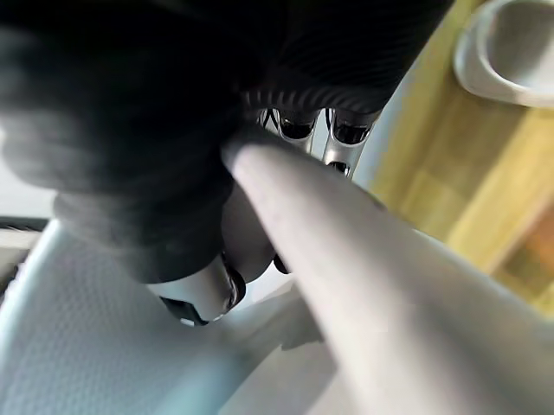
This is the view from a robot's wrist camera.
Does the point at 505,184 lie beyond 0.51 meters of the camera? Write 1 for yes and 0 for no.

0

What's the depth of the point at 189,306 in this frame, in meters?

0.067 meters

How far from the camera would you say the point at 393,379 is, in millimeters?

36 millimeters

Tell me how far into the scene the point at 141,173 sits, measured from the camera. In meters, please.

0.042 meters

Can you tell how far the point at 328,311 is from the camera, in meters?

0.043 meters

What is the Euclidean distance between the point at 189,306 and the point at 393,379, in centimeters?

4.9 centimeters

